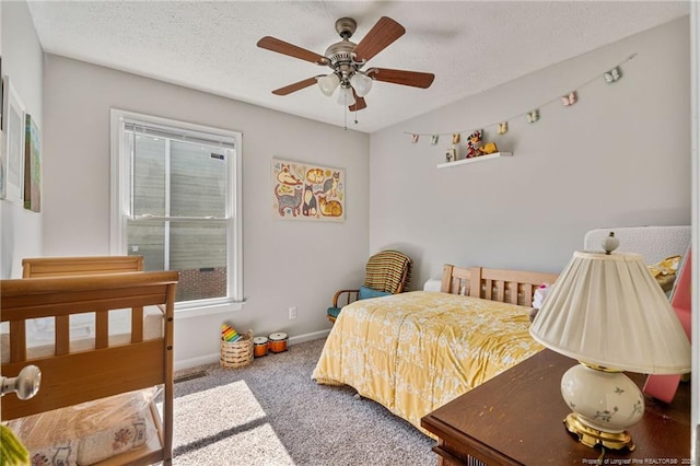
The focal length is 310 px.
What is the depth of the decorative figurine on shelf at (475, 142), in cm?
279.9
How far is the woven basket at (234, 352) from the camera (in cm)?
275.2
